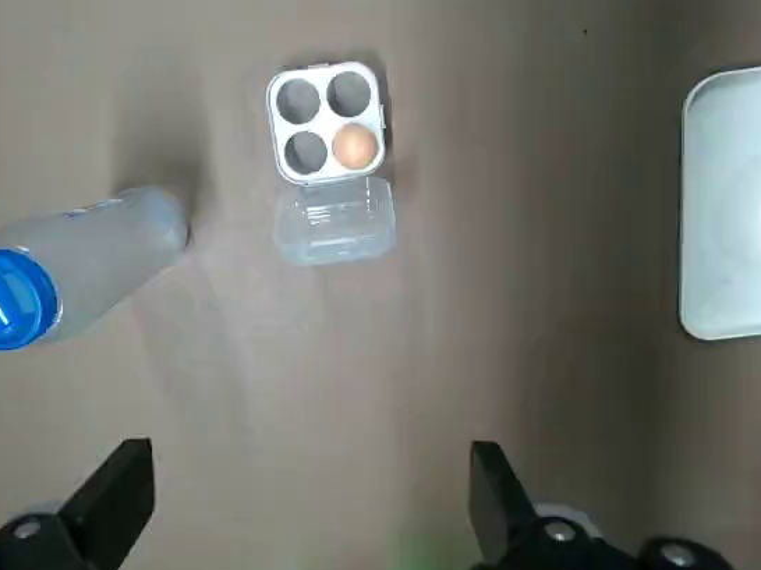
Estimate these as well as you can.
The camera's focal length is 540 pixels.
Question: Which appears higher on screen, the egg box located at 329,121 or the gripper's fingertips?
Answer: the egg box located at 329,121

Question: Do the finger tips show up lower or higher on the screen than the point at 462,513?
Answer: higher

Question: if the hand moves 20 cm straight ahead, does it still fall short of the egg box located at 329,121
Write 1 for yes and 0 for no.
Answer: 1

